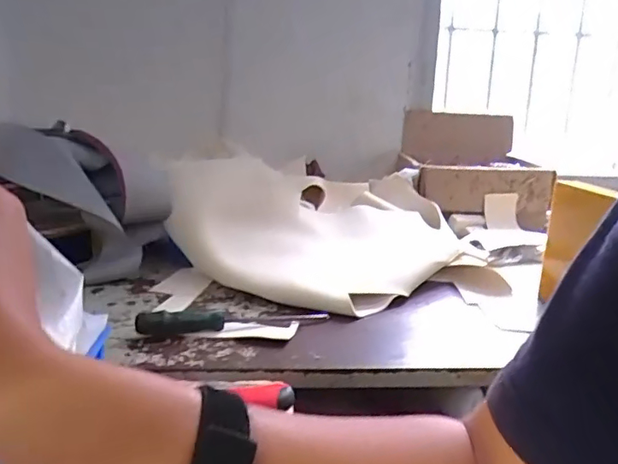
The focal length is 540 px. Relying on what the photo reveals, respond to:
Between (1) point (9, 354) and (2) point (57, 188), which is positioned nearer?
(1) point (9, 354)

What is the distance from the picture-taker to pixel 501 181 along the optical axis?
117.1cm

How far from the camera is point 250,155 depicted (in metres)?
1.191

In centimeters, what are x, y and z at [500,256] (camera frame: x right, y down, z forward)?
(37.0, 4.7, 102.7)

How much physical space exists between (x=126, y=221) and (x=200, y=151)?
1.008 ft

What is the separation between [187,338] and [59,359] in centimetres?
49.6

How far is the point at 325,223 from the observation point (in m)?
1.014

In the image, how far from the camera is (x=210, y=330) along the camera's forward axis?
70.1cm

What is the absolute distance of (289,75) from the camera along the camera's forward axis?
3.616ft

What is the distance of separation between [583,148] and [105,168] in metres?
1.327

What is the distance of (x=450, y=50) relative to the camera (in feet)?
4.538

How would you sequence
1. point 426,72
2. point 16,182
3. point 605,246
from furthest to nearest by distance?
point 426,72
point 16,182
point 605,246

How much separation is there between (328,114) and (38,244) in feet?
3.013

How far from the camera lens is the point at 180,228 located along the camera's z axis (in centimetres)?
90.8

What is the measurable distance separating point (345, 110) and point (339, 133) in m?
0.076

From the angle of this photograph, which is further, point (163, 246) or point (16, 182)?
point (163, 246)

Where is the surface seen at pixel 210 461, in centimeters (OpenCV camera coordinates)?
(-3.7, 8.6, 20.3)

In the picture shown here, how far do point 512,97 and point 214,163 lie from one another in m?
0.863

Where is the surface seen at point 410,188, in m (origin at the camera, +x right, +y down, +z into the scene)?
(0.222, -0.094, 1.162)

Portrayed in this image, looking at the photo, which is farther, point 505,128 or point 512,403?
point 505,128

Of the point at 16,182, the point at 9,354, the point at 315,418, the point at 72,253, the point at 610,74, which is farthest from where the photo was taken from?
the point at 610,74

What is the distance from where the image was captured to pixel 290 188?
106.6cm

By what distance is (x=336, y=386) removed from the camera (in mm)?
639
